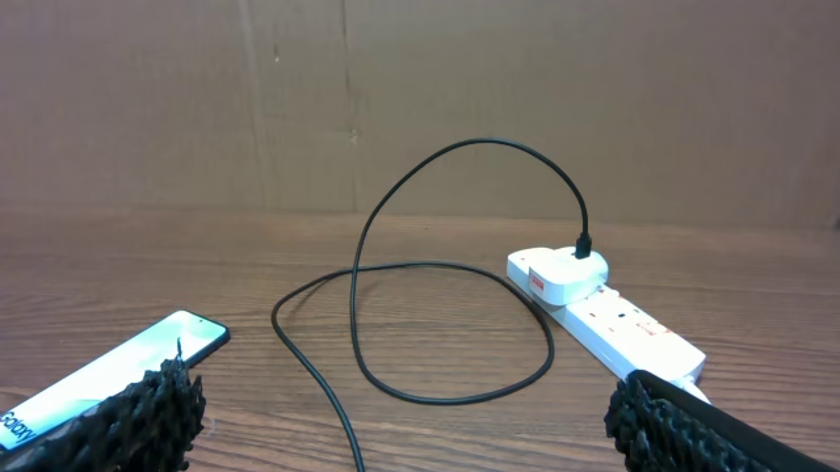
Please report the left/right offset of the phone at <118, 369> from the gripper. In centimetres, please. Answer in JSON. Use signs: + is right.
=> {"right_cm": -24.8}
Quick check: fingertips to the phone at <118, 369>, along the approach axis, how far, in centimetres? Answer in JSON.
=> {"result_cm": 19.8}
